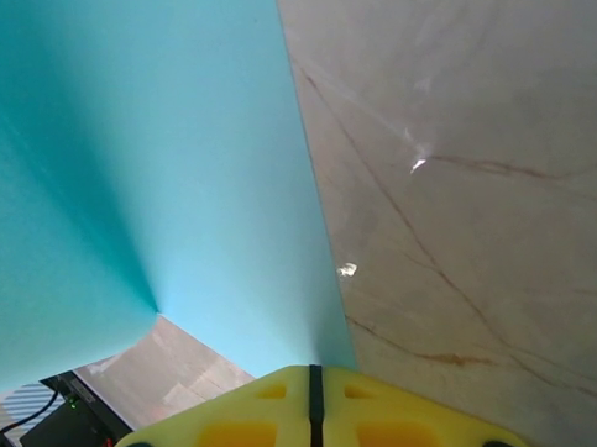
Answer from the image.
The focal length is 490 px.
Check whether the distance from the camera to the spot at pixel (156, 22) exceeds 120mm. No.
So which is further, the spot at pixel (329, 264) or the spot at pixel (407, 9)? spot at pixel (329, 264)
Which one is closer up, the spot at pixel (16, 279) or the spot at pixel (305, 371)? spot at pixel (305, 371)
